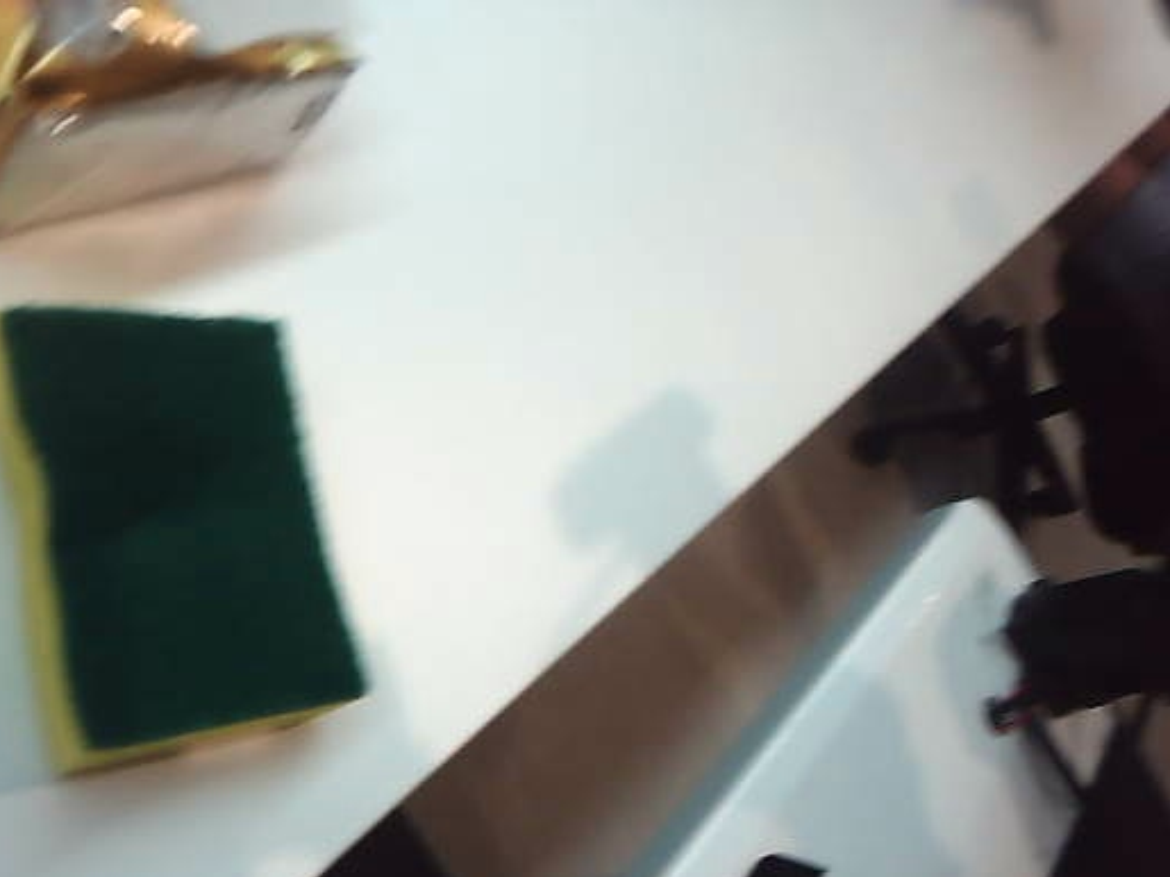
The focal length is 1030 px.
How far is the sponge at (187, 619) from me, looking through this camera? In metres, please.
0.236
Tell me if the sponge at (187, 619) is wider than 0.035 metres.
yes
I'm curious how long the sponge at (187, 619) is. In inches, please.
4.0
